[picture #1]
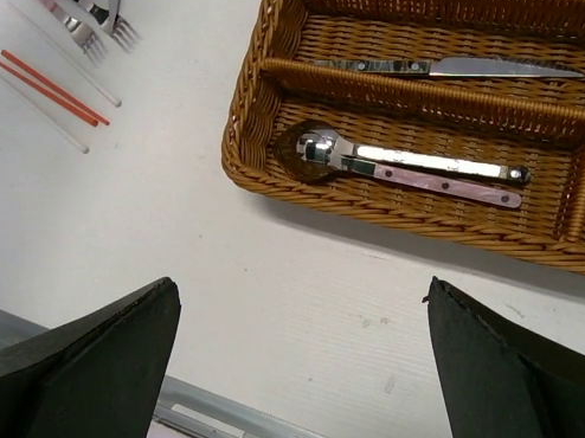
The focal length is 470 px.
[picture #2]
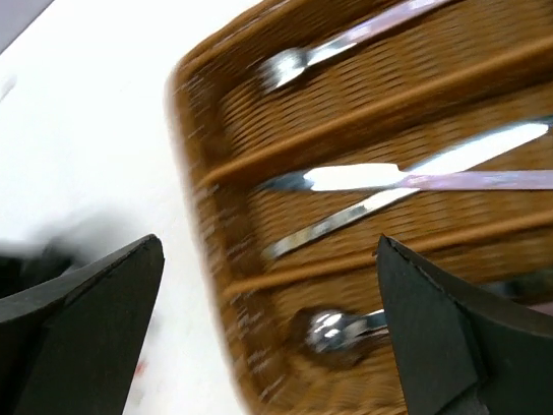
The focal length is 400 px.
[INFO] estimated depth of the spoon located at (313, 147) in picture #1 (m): 0.401
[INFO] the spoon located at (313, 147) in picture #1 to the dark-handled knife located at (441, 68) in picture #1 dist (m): 0.126
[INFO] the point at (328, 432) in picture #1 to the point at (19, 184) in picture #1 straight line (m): 0.434
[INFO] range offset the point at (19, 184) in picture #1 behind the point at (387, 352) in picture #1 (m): 0.169
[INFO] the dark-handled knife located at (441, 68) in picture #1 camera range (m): 0.384
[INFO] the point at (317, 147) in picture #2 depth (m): 0.292
